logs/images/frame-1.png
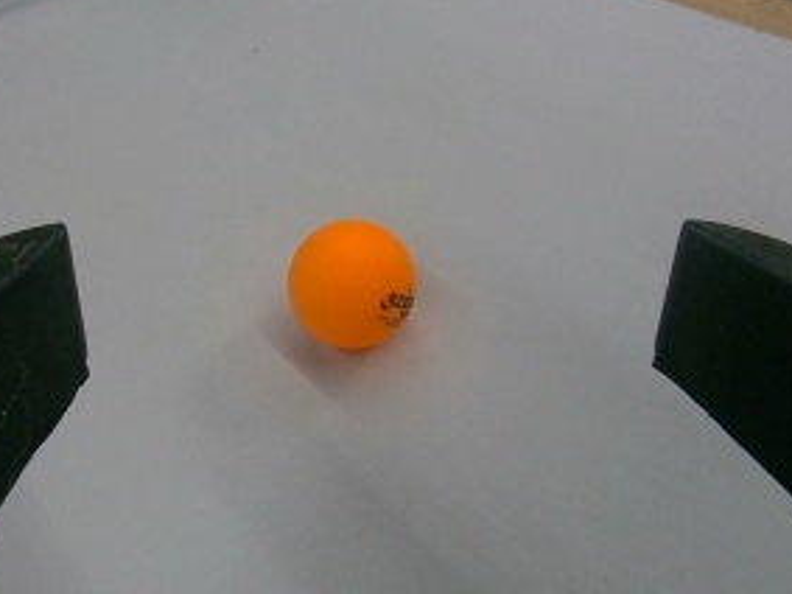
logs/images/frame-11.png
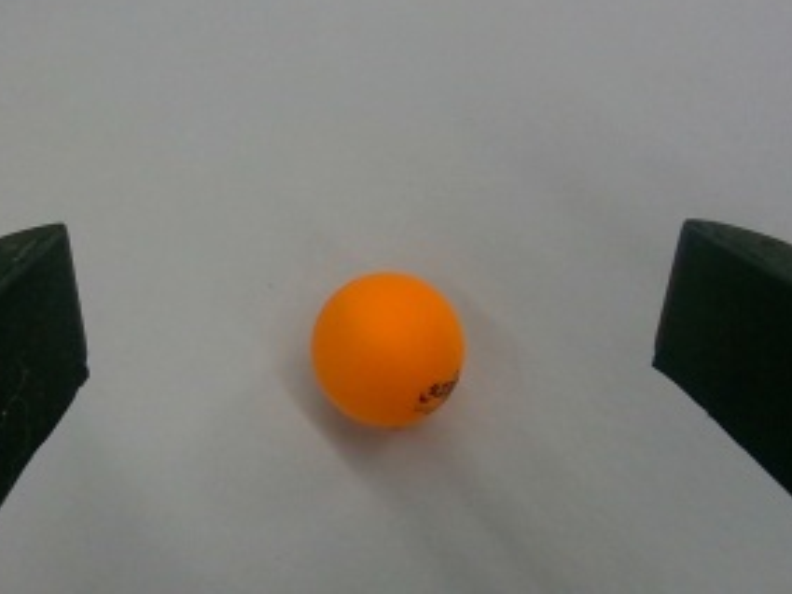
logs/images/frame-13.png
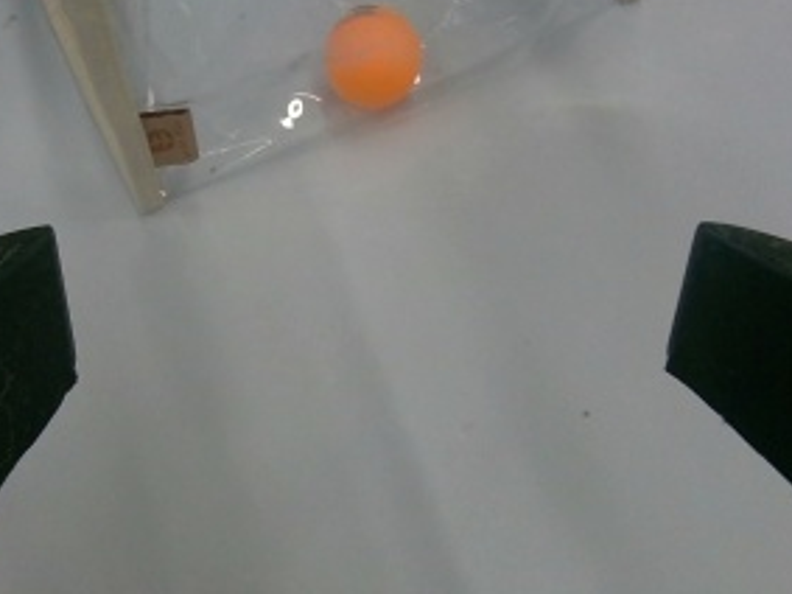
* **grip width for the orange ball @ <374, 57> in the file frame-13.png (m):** 0.043
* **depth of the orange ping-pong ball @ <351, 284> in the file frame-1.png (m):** 0.177
